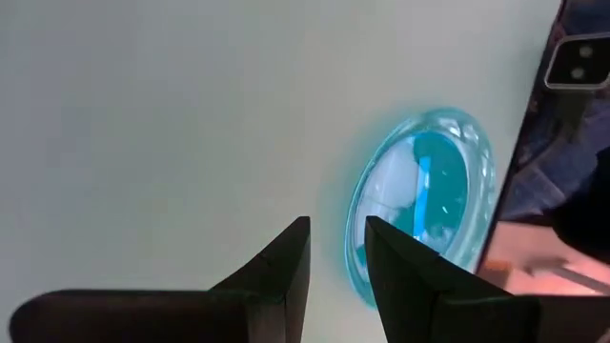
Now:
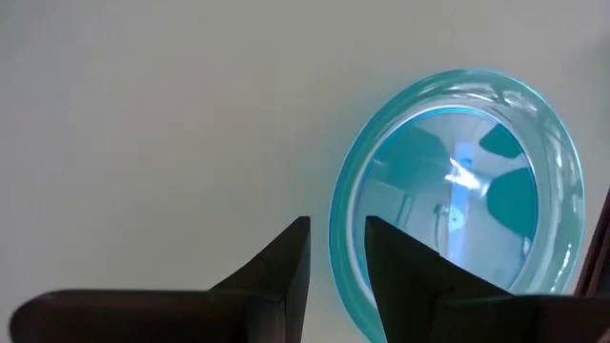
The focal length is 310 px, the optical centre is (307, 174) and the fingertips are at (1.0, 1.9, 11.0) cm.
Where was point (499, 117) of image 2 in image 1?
[457, 143]
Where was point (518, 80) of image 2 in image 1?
[475, 117]
